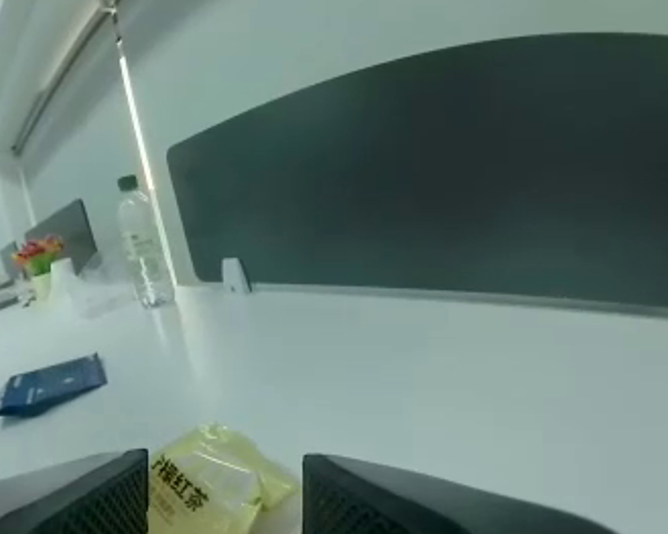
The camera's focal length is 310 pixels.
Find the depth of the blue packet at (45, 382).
19.4 centimetres
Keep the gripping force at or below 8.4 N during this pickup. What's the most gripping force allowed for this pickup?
8.4 N
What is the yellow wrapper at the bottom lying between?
the two dark gripper fingers
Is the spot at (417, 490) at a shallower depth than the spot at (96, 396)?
yes
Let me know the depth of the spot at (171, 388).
21.8 centimetres
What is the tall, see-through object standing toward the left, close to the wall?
a clear plastic bottle
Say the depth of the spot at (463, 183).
30.7 centimetres
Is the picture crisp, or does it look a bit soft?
a bit soft and blurry
